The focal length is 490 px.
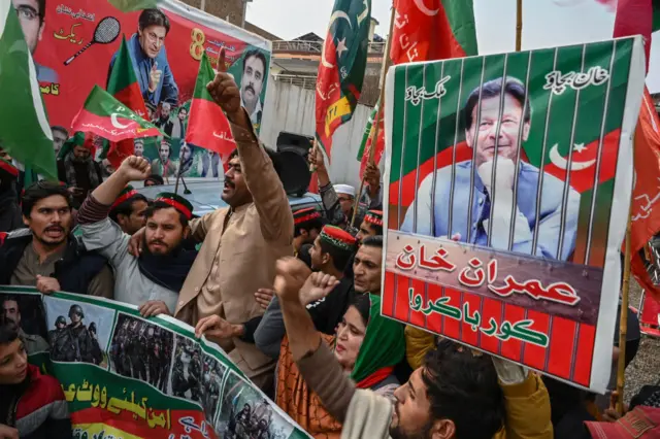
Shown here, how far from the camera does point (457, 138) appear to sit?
143 centimetres

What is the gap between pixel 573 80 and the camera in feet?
3.97

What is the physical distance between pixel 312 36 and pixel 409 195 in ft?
99.9

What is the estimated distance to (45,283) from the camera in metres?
2.26

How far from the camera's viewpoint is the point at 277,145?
8.35 metres

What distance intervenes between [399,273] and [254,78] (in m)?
7.76

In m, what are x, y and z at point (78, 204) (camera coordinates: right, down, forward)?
(-2.29, -0.14, 4.47)

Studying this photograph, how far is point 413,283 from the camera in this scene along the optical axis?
1.49 metres

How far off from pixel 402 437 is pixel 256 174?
3.71ft

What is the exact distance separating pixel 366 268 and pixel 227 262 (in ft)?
2.08

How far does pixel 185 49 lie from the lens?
291 inches

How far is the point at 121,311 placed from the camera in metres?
2.16

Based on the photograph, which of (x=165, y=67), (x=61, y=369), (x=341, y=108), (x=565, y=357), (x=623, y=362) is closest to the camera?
(x=565, y=357)

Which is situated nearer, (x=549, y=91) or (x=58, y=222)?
(x=549, y=91)

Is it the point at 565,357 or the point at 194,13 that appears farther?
the point at 194,13

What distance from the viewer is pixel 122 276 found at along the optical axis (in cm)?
245

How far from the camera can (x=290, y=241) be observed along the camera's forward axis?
2.22 metres

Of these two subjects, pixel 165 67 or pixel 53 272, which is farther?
pixel 165 67

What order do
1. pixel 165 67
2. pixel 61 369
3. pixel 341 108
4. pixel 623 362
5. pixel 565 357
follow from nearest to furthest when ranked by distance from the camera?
pixel 565 357 → pixel 623 362 → pixel 61 369 → pixel 341 108 → pixel 165 67

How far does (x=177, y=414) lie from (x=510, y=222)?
146cm

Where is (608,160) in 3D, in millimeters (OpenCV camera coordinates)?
(655, -139, 1150)

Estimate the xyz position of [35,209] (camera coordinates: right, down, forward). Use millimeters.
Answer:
(-1434, -48, 2387)

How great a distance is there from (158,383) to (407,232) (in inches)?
48.6
